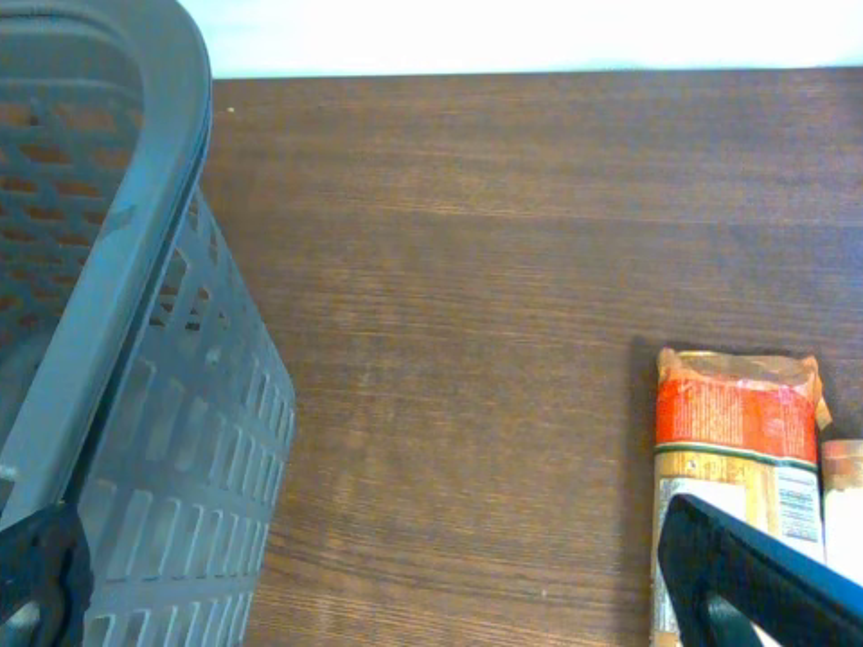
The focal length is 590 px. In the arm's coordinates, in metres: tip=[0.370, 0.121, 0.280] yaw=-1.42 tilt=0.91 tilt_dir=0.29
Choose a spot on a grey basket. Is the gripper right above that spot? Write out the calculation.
Grey basket: pixel (54, 419)
Where the gripper would land: (456, 581)
Error right in the picture ≈ -0.069 m
Error up in the picture ≈ 0.024 m
Picture right, in the arm's axes = (cos(yaw), sin(yaw)) = (cos(-1.42), sin(-1.42)) = (0.150, -0.989)
Picture up, in the arm's axes = (-sin(yaw), cos(yaw)) = (0.989, 0.150)
Move = error right × picture right + error up × picture up = -0.069 × (0.150, -0.989) + 0.024 × (0.989, 0.150) = (0.013, 0.072) m
Target = tip + move = (0.370, 0.121) + (0.013, 0.072) = (0.383, 0.193) m
Distance to move = √(0.013² + 0.072²) = 0.073 m
Lined up (within 0.02 m)? 0.073 ≥ 0.02, so no
